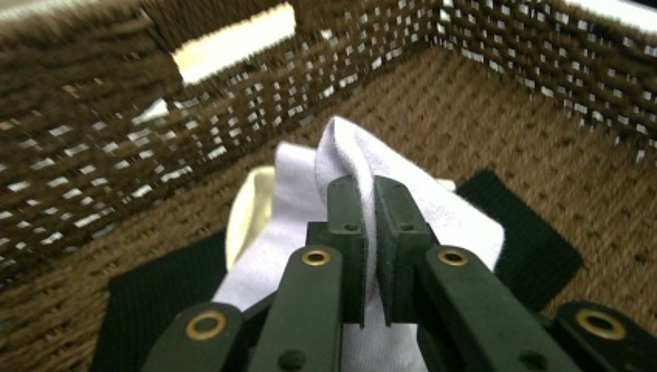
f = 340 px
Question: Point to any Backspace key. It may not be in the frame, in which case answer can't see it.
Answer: can't see it

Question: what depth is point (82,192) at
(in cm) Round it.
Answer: 18 centimetres

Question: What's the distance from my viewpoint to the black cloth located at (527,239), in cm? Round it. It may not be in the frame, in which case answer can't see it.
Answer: 17 centimetres

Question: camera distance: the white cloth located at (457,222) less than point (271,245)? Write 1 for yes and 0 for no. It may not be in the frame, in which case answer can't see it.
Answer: 1

